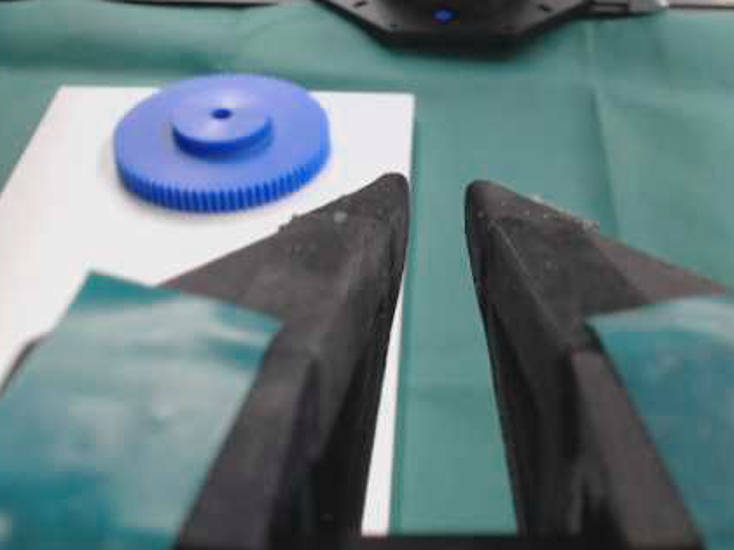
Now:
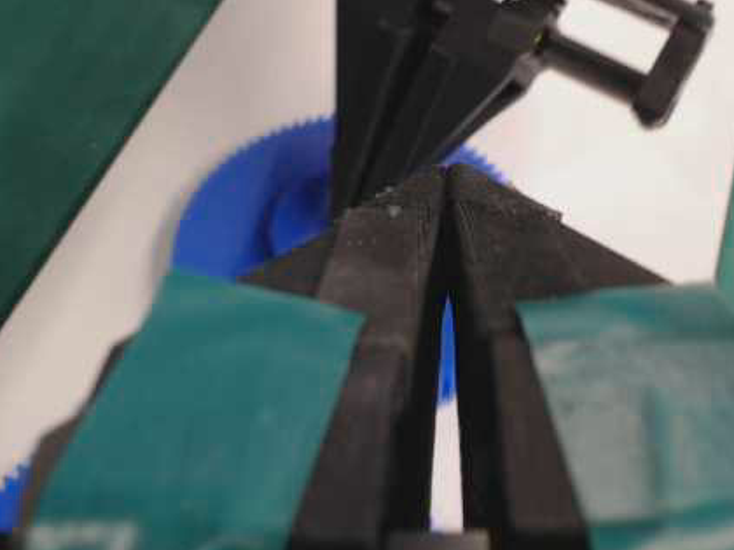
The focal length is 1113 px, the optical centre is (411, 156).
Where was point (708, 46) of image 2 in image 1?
hidden
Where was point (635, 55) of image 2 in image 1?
hidden
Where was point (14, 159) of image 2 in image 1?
out of view
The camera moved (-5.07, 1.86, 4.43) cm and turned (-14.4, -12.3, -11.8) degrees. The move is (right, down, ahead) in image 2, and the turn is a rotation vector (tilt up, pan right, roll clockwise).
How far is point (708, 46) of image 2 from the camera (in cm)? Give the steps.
Same point in image 1: hidden, so can't triangulate
Depth ≈ 51.0 cm
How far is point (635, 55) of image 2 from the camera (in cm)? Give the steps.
Same point in image 1: hidden, so can't triangulate
Depth ≈ 50.4 cm
